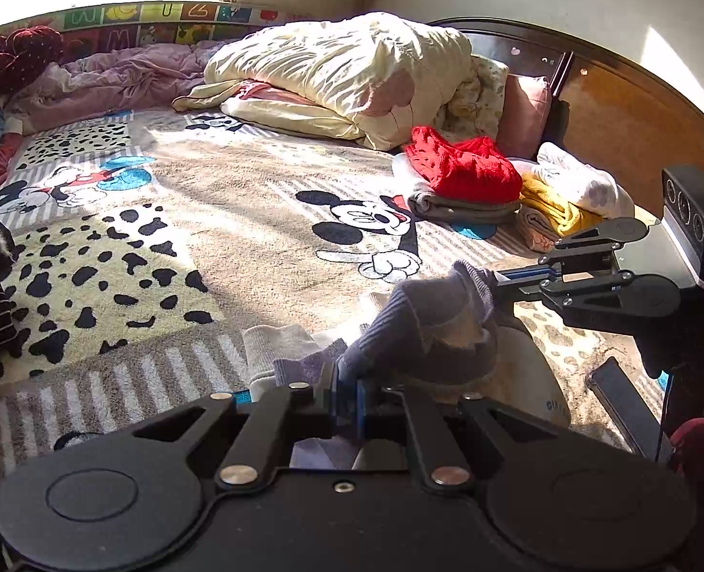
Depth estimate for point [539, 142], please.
97 cm
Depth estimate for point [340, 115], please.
84 cm
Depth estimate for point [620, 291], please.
19 cm
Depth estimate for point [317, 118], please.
82 cm
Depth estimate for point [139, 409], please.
22 cm
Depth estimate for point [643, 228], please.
22 cm
